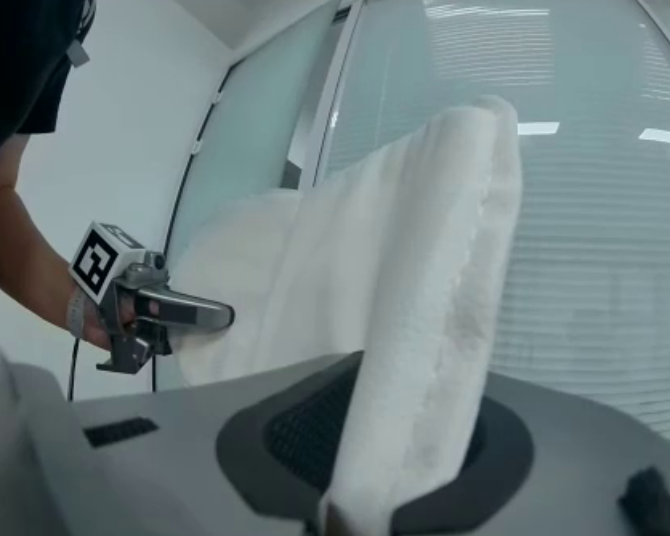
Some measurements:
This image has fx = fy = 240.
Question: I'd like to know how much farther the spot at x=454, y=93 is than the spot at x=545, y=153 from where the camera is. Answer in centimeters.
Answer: Roughly 12.4cm.

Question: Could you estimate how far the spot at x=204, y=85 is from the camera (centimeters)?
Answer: Roughly 127.6cm.

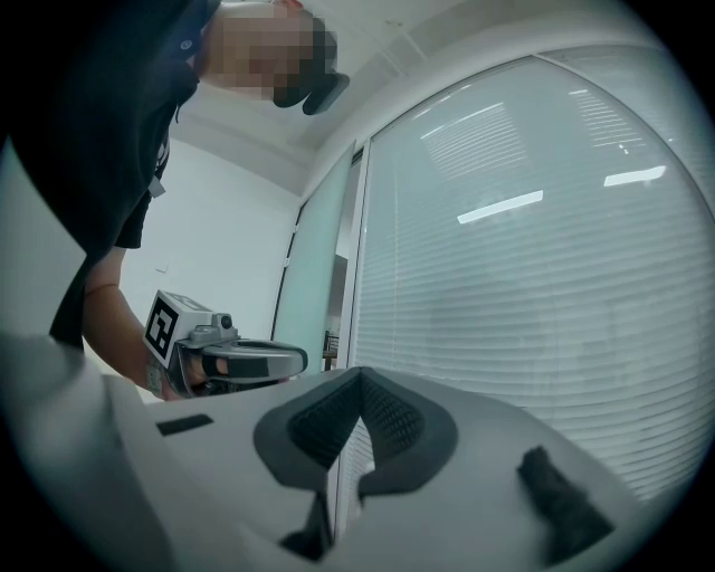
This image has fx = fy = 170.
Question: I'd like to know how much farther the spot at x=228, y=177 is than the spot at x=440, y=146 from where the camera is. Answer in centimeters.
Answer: Roughly 76.3cm.

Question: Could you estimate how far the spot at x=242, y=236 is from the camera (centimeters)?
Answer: Roughly 132.9cm.

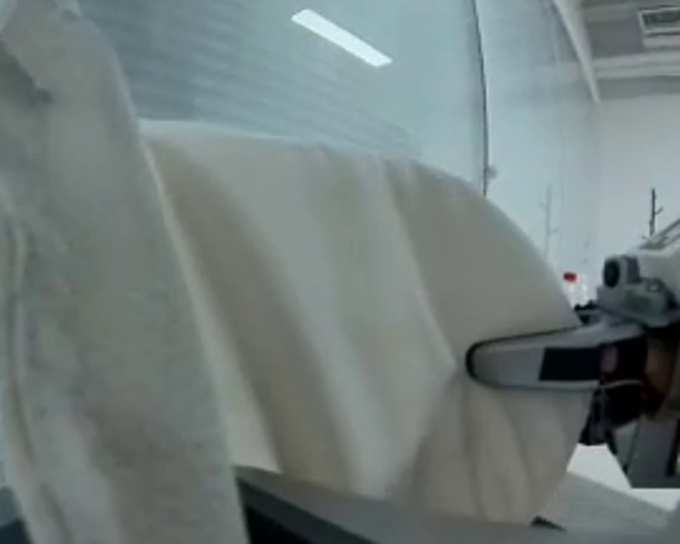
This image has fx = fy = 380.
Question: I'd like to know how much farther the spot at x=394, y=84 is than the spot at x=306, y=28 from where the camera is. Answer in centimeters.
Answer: Roughly 17.1cm.

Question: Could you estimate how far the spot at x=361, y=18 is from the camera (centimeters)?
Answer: Roughly 59.2cm.

